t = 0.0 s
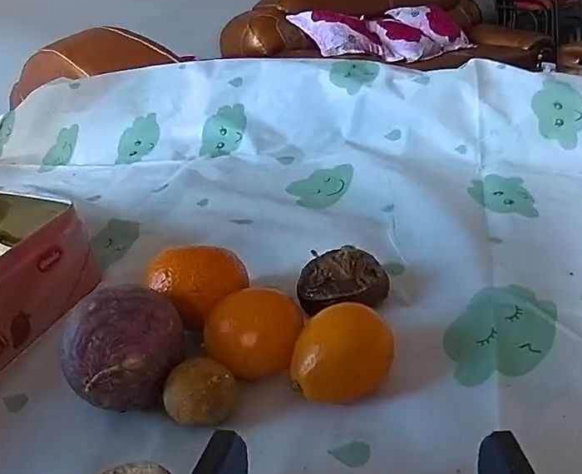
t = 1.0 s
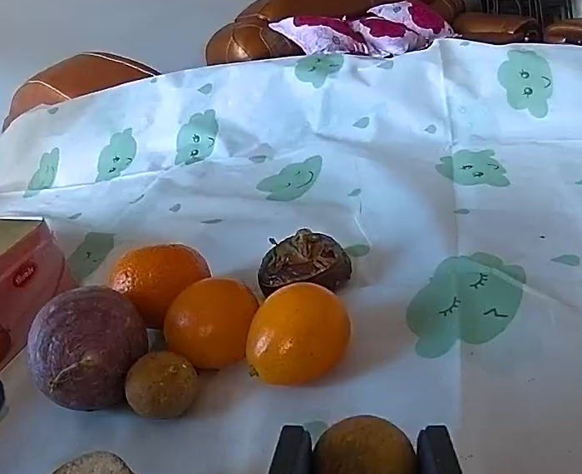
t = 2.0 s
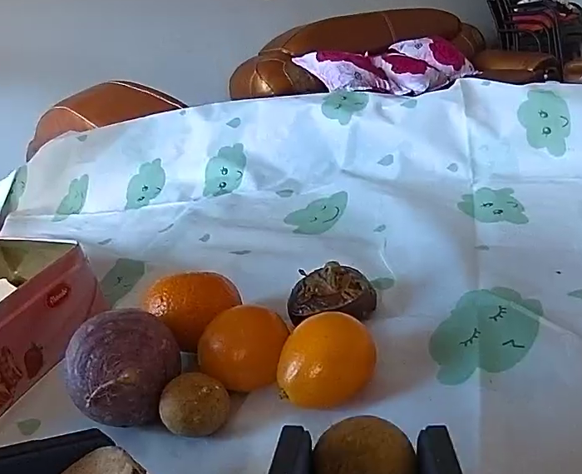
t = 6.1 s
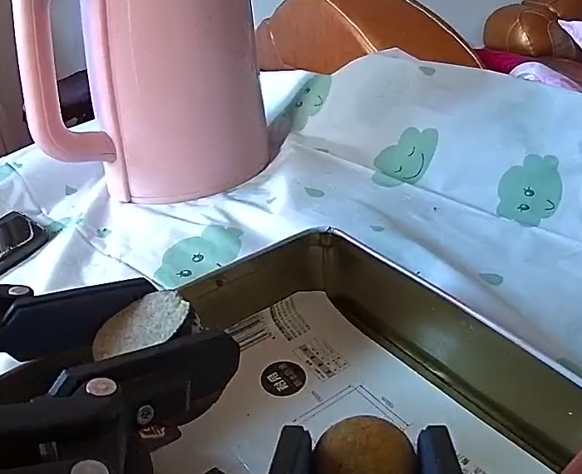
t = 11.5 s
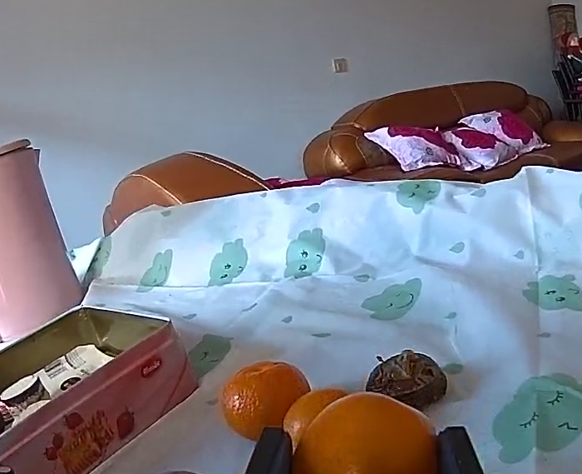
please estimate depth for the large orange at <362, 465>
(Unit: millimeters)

Roughly 102mm.

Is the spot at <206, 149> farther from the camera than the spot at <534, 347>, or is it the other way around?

The spot at <206, 149>, it's more distant.

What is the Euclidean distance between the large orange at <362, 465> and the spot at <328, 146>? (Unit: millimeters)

It comes to 2803mm.

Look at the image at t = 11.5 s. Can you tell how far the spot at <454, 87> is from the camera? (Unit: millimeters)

It's about 3284mm away.

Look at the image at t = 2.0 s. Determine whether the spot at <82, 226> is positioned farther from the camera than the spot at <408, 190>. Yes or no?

Yes.

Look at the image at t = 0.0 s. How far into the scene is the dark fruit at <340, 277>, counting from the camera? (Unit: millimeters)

Estimated at 223mm.

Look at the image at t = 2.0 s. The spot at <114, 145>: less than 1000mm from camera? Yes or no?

Yes.

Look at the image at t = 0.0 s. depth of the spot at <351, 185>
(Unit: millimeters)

Around 349mm.

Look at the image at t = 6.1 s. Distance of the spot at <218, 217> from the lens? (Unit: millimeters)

The depth is 329mm.

